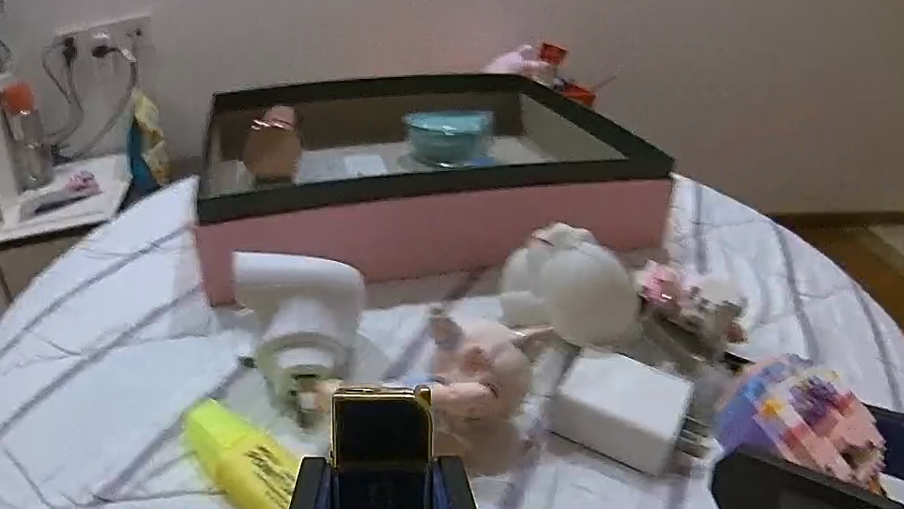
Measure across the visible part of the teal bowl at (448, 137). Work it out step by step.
True size ≈ 6.6 cm
Edge pixels: (408, 141), (493, 135)
Apparent size = sqrt((493 - 408)^2 + (141 - 135)^2) = 85 px
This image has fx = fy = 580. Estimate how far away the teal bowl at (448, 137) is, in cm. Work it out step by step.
Distance = focal length * true size / apparent size = 580 * 6.6 / 85 = 45.0 cm
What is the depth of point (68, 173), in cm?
122.3
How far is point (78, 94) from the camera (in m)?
1.214
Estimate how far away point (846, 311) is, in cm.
27.1
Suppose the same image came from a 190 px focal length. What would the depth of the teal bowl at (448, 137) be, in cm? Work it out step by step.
Distance = focal length * true size / apparent size = 190 * 6.6 / 85 = 14.8 cm
